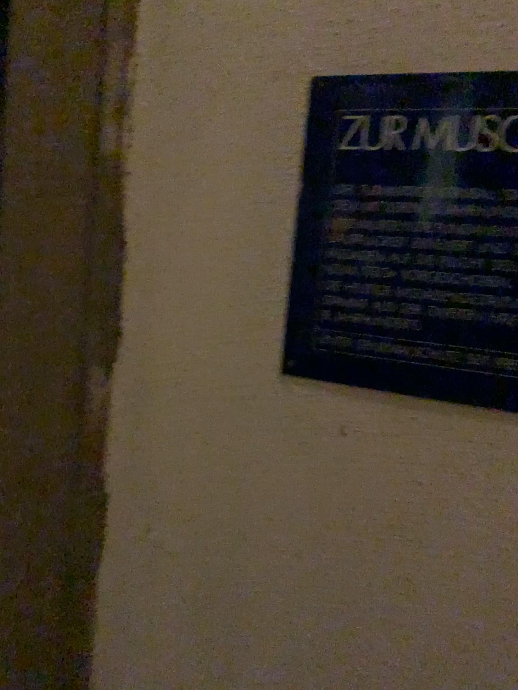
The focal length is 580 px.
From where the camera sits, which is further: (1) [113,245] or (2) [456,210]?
(1) [113,245]

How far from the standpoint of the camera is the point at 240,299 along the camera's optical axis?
22.7 inches

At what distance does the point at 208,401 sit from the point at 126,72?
1.18 ft

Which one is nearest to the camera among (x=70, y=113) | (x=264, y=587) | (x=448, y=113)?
(x=448, y=113)

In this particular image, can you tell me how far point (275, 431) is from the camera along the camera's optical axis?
1.88 ft

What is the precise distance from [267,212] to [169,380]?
8.0 inches

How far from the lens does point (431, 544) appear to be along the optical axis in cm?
52

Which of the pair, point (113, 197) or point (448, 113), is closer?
point (448, 113)

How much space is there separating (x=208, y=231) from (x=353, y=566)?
0.36 metres

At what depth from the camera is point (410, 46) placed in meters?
0.51

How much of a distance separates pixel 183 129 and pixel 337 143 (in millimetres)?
163

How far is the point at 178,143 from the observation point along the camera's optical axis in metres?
0.59

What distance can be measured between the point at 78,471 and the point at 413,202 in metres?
0.48

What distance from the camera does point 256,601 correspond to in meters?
0.60

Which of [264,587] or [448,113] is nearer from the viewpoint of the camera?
[448,113]

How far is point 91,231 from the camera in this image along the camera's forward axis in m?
0.65

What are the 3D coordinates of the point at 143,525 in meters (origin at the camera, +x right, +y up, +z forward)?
(-0.13, -0.21, 0.65)

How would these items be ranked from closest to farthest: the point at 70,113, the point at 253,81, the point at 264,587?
1. the point at 253,81
2. the point at 264,587
3. the point at 70,113

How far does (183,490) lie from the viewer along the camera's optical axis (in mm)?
619

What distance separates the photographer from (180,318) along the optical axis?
605mm

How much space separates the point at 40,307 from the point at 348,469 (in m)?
0.42

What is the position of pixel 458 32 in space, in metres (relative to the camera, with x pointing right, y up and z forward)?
(0.17, 0.26, 0.49)

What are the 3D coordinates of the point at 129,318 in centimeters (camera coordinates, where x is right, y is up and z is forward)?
(-14, 2, 62)
